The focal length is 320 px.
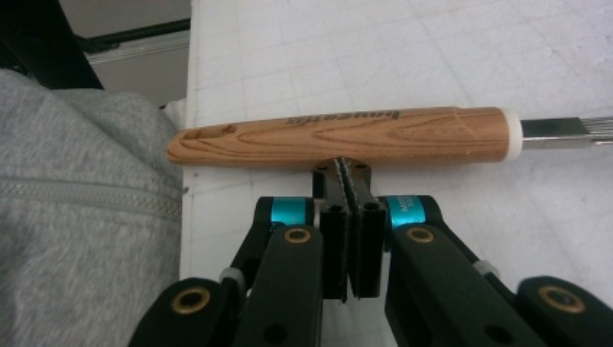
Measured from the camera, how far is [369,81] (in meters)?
0.142

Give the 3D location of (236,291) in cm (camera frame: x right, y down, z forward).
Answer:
(-1.4, 2.4, 6.3)

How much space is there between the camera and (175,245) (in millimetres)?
163

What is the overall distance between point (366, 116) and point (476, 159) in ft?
0.132

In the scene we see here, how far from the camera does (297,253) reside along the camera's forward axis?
0.062 metres

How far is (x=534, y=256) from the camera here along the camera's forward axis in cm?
9.6

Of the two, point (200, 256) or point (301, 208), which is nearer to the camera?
point (301, 208)

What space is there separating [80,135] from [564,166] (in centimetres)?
23.0

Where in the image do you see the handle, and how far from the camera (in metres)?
(340, 138), 0.096 metres

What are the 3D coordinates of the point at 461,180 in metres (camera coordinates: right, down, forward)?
(0.056, 0.003, 0.112)

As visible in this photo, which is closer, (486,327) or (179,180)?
(486,327)

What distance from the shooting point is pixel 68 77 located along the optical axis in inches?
14.74

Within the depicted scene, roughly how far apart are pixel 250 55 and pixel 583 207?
0.151 m

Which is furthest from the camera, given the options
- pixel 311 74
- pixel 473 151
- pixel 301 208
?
pixel 311 74

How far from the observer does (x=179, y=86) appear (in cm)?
100.0

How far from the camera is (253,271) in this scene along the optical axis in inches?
2.80

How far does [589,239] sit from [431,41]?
10.4 centimetres

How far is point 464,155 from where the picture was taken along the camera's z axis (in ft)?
0.337
